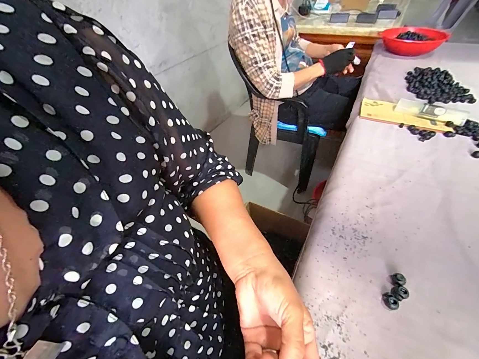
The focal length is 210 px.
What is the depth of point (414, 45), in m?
0.913
